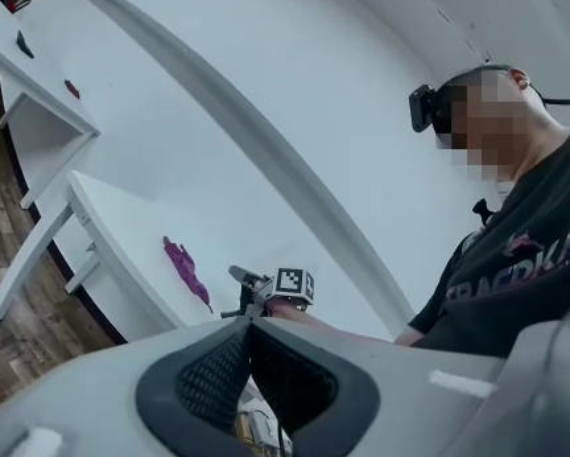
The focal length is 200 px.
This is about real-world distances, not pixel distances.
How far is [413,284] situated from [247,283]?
1.114 meters

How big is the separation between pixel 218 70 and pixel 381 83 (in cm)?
106.1

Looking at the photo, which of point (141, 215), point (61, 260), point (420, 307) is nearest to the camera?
point (141, 215)

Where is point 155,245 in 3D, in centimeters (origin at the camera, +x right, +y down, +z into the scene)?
(-42.1, 5.8, 56.7)

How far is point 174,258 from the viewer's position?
599mm

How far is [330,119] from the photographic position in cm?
101.3

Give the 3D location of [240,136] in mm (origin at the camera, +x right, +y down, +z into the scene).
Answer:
(-233, -512, 1027)

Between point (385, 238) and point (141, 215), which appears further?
point (385, 238)

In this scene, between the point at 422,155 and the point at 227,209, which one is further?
the point at 422,155

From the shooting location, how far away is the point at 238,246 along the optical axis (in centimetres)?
100.4

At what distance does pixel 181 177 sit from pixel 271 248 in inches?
23.96

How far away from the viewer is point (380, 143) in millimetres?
1099

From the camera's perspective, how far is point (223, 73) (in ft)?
2.805

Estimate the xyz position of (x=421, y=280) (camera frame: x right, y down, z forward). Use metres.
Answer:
(0.844, 0.318, 1.137)

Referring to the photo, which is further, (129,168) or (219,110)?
(219,110)

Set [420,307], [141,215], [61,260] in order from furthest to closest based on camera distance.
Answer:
[420,307]
[61,260]
[141,215]

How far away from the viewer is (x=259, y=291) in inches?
16.01

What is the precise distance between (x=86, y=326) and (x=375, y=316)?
1.689 m

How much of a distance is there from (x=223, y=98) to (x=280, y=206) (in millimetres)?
717

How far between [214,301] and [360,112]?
1252 mm

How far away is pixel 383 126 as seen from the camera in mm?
1115

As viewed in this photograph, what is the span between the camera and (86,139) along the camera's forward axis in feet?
2.441

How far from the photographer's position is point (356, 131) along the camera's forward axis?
105.6 centimetres
